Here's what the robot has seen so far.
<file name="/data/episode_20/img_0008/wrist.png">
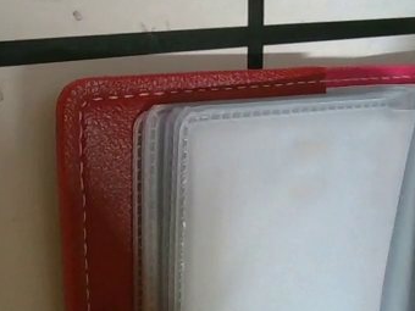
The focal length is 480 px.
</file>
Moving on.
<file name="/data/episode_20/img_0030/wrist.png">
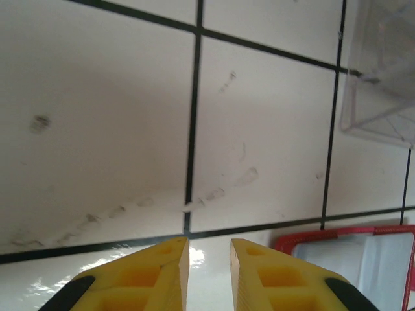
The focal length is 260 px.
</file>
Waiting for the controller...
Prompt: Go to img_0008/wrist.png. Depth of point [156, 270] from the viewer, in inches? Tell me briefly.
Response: Estimated at 3.4 inches.

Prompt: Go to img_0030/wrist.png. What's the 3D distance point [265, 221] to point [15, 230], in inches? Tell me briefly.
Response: Estimated: 4.7 inches.

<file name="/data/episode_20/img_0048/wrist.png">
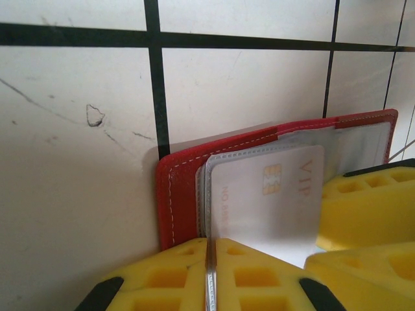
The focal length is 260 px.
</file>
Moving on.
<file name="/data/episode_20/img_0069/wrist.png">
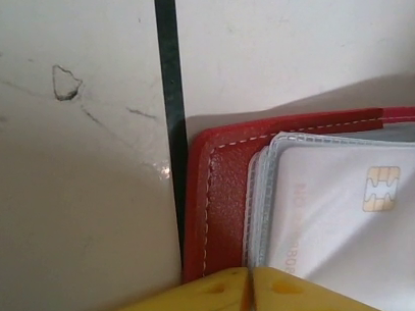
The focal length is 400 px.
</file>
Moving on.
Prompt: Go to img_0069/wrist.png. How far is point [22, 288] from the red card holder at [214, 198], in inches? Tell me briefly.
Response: Around 1.4 inches.

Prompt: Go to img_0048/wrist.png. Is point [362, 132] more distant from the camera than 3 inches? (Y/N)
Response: Y

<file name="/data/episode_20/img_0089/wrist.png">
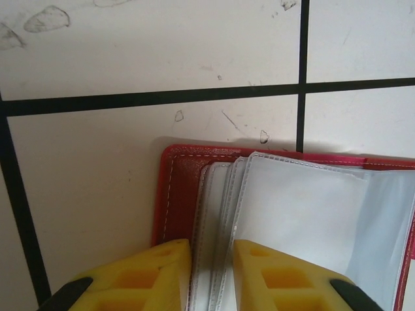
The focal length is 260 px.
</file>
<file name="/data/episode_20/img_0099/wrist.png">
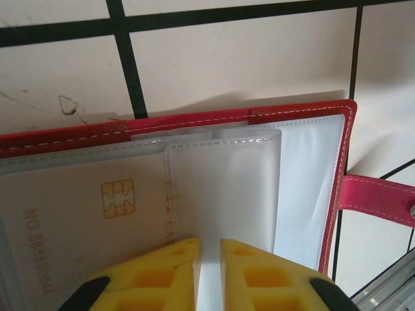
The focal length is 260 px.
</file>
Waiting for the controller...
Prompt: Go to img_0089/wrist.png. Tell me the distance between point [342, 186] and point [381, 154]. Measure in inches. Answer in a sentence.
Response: That's roughly 1.6 inches.

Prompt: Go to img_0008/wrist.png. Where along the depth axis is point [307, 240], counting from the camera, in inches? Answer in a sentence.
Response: It's about 4.1 inches away.

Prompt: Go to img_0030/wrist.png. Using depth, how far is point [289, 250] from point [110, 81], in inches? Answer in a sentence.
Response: It's about 5.4 inches.

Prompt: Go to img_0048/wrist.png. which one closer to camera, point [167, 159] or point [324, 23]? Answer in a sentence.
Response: Pretty sure it's point [167, 159].

